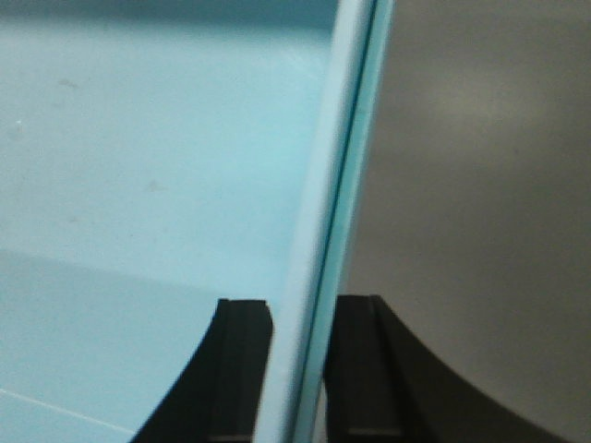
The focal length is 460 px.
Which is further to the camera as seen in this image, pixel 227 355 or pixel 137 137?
pixel 137 137

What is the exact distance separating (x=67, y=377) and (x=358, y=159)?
148 mm

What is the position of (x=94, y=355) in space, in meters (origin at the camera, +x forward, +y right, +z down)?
(0.180, -0.078, 0.058)

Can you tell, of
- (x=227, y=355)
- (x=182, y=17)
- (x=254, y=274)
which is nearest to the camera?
(x=227, y=355)

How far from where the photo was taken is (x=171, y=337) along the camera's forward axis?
17.2cm

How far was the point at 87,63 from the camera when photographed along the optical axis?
0.666 feet

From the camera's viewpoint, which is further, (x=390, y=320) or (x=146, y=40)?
(x=146, y=40)

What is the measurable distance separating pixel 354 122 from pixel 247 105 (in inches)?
2.18

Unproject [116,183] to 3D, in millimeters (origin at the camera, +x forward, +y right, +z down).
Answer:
(184, -72, -10)

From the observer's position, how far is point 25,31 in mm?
230

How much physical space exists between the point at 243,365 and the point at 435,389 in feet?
0.11

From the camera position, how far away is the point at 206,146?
0.17 m

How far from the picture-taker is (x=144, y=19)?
21.3 cm

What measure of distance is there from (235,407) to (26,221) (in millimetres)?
164

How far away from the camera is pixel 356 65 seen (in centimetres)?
12.9

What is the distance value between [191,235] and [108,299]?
1.70 inches

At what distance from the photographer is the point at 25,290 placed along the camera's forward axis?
19.9 cm

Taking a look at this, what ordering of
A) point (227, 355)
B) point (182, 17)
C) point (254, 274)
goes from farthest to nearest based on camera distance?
1. point (182, 17)
2. point (254, 274)
3. point (227, 355)

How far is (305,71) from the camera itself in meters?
0.18

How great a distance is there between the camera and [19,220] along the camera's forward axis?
0.650ft

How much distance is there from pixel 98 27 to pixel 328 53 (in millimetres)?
109

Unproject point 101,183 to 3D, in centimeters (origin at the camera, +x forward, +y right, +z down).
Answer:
(18.7, -7.9, -1.0)

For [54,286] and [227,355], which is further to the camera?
[54,286]
